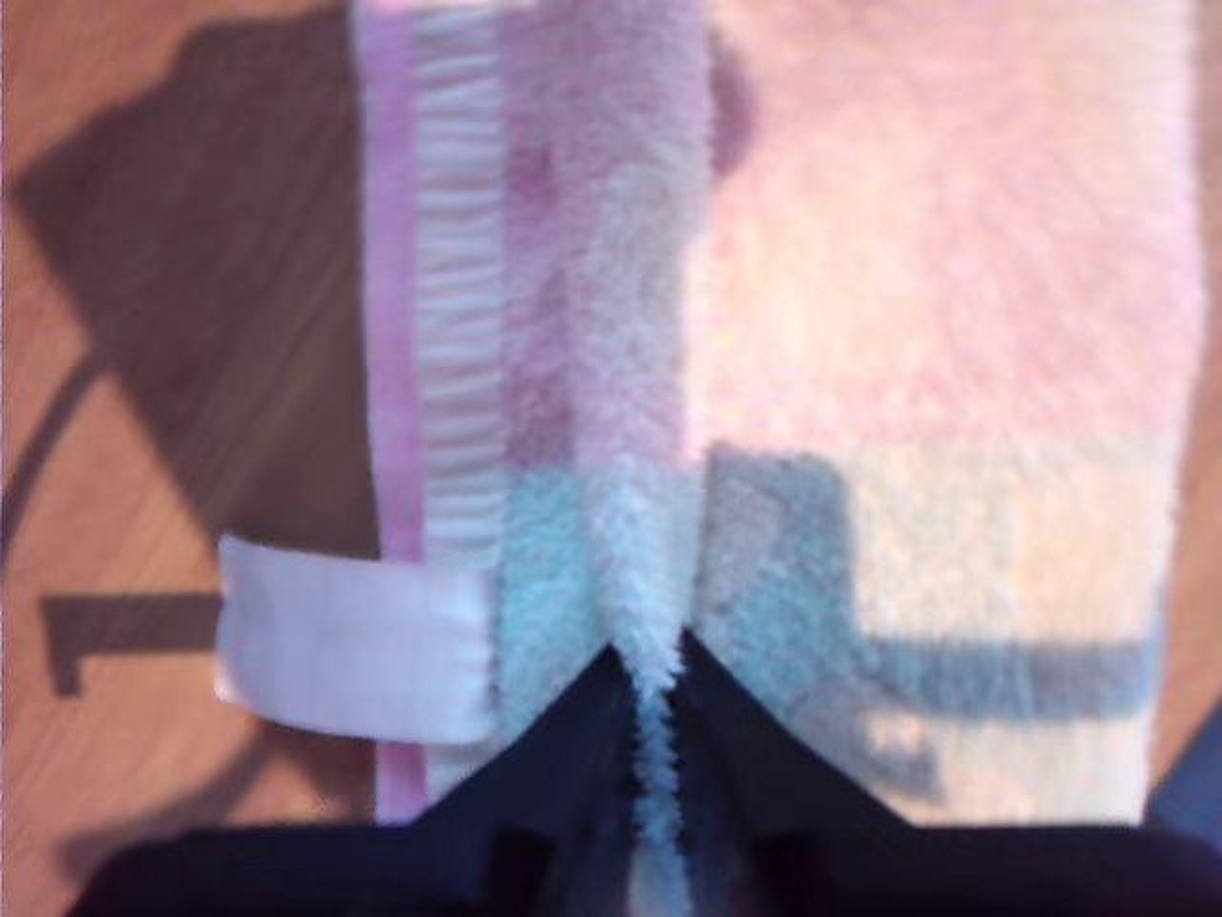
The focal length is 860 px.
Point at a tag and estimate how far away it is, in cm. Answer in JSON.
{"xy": [354, 637], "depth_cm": 14.9}
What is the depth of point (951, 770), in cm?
15.6
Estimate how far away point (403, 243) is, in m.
0.143
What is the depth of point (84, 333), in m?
0.146
